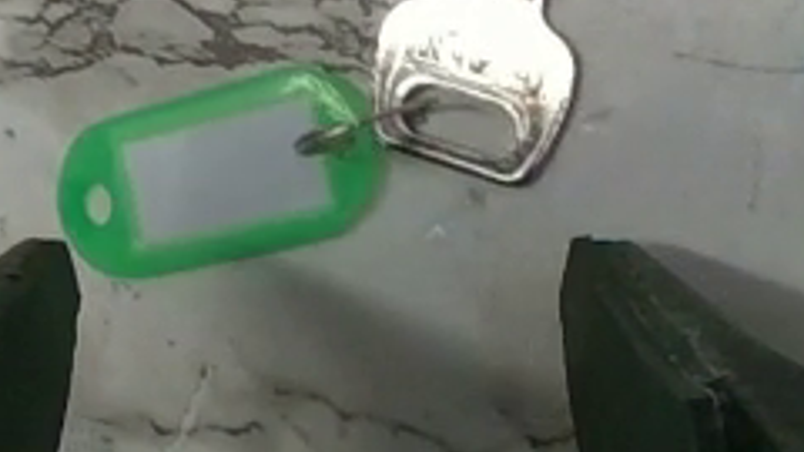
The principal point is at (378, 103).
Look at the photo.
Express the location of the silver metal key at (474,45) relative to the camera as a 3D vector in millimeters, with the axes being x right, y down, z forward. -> (12, -7, 160)
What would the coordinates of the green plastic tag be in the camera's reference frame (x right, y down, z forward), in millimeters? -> (-25, 11, 176)
